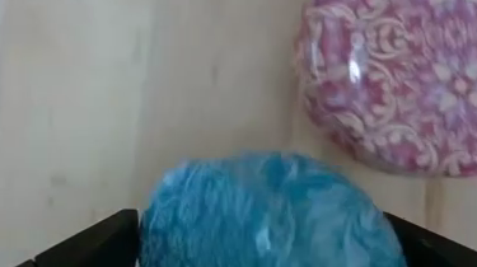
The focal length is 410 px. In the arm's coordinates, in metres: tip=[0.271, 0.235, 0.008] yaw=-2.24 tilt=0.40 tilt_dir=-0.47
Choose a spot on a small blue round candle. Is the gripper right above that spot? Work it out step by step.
Small blue round candle: pixel (272, 261)
Where the gripper would land: (251, 228)
Error right in the image ≈ 0.004 m
Error up in the image ≈ -0.002 m
Image right, in the arm's axes = (cos(yaw), sin(yaw)) = (cos(-2.24), sin(-2.24)) = (-0.620, -0.784)
Image up, in the arm's axes = (-sin(yaw), cos(yaw)) = (0.784, -0.620)
Move = error right * image right + error up * image up = 0.004 * (-0.620, -0.784) + (-0.002) * (0.784, -0.620) = (-0.004, -0.002) m
Target = tip + move = (0.271, 0.235) + (-0.004, -0.002) = (0.267, 0.233) m
Length of the move = sqrt((-0.004)^2 + (-0.002)^2) = 0.004 m
Lined up (within 0.02 m)? 0.004 < 0.02, so yes
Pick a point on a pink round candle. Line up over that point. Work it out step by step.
Pink round candle: pixel (444, 45)
Where the gripper would land: (251, 228)
Error right in the image ≈ 0.040 m
Error up in the image ≈ 0.042 m
Image right, in the arm's axes = (cos(yaw), sin(yaw)) = (cos(-2.24), sin(-2.24)) = (-0.620, -0.784)
Image up, in the arm's axes = (-sin(yaw), cos(yaw)) = (0.784, -0.620)
Move = error right * image right + error up * image up = 0.040 * (-0.620, -0.784) + 0.042 * (0.784, -0.620) = (0.008, -0.057) m
Target = tip + move = (0.271, 0.235) + (0.008, -0.057) = (0.279, 0.178) m
Length of the move = sqrt(0.008^2 + (-0.057)^2) = 0.058 m
Lined up to begin with (within 0.02 m)? 0.058 >= 0.02, so no
